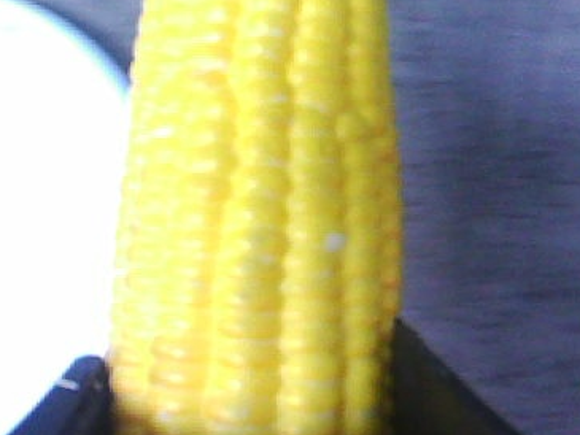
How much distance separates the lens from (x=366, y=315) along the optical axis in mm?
107

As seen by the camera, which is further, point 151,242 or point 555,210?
point 555,210

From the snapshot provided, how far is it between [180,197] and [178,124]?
0.011m

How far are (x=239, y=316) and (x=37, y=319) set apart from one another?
0.154 m

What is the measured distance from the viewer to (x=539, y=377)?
20.5 cm

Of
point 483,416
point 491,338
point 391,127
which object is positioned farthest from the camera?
point 491,338

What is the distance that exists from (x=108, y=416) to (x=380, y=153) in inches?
2.03

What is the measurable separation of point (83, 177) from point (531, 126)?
0.132m

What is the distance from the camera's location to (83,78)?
0.785 ft

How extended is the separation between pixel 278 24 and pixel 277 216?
0.028 meters

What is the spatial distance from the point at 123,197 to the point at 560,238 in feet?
0.440

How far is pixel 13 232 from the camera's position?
243 millimetres

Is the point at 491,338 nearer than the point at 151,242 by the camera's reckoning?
No

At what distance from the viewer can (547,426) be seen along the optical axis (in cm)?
20.3

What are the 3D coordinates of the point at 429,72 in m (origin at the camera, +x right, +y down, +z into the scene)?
(0.040, -0.041, 0.225)

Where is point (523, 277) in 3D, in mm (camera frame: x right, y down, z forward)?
(61, 15, 210)

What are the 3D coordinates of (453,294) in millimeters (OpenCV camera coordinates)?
(43, 20, 213)

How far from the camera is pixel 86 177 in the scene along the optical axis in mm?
239

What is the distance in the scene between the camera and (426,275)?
21.5 cm

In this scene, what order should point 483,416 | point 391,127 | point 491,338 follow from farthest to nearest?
point 491,338, point 391,127, point 483,416

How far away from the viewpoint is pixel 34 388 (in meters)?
0.233

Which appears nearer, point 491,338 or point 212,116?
point 212,116

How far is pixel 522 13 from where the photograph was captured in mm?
221
